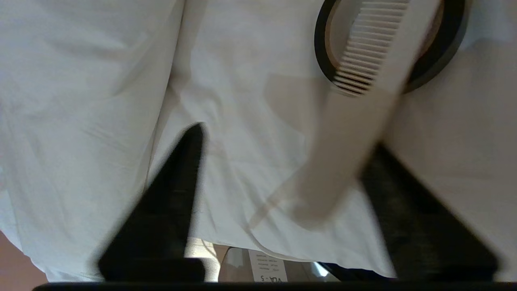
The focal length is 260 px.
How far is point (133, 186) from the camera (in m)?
0.240
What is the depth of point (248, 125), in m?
0.181
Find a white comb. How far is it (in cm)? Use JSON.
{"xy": [388, 31], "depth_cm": 10.2}
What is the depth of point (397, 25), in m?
0.100
